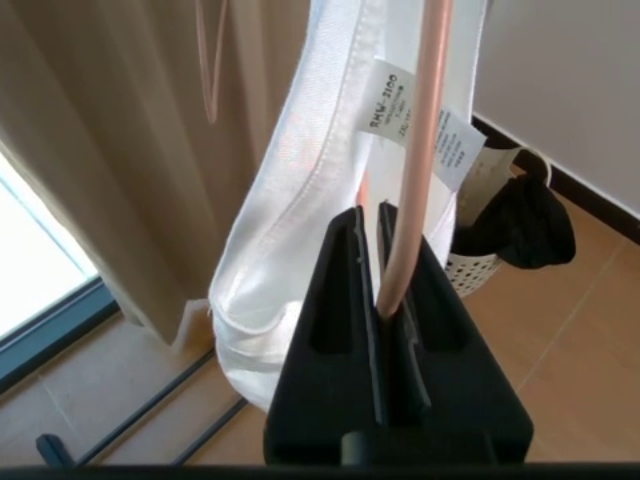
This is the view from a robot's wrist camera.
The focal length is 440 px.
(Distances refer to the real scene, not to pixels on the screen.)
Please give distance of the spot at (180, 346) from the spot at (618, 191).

1.61 m

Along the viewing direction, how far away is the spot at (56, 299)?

1.23 m

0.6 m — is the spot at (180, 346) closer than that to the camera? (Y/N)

N

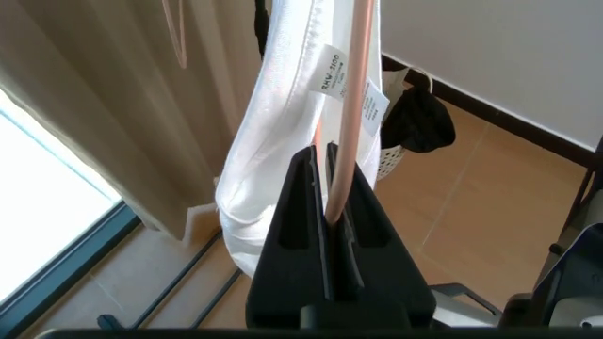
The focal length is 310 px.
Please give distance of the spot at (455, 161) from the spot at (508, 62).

0.51 m

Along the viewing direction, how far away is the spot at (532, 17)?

1.22 m

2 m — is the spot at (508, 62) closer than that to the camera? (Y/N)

Y

